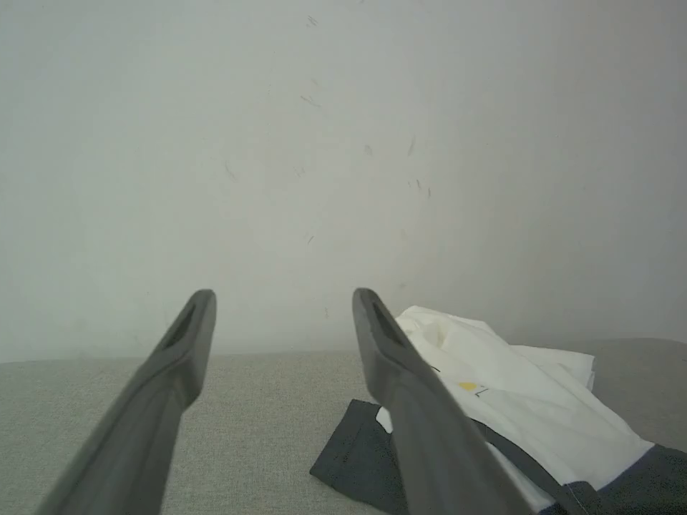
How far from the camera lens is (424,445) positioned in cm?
6.5

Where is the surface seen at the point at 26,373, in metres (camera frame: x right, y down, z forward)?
(-0.379, 0.141, 0.371)

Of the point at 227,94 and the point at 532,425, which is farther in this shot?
the point at 227,94

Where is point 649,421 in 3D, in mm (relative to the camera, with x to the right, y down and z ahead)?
(284, 153, 353)

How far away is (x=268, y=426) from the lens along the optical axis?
0.313 meters

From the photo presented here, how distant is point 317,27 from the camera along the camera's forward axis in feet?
1.438

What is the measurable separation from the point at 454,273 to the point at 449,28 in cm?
36.3

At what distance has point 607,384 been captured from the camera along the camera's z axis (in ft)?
1.354

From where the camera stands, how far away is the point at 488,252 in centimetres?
61.1

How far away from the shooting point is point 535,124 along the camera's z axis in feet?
1.787

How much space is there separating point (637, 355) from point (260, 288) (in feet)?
1.692

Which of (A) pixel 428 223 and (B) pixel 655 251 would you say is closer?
(A) pixel 428 223

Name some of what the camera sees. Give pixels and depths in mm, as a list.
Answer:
- garment (528, 408): 337 mm

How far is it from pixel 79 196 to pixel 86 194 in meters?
0.012

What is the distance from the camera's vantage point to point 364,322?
93mm

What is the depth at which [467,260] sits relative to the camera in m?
0.609

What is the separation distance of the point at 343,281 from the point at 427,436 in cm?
51.5

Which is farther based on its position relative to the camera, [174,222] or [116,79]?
[174,222]
